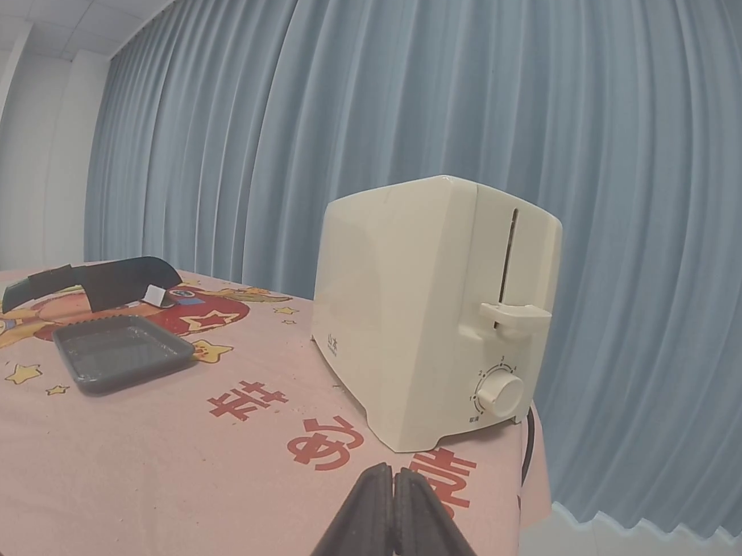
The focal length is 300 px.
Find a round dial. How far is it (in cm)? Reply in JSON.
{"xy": [500, 390], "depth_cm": 16.6}
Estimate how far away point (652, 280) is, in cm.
69.0
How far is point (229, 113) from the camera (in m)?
1.170
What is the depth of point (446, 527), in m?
0.063
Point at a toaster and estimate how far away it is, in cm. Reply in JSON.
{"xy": [436, 272], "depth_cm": 14.4}
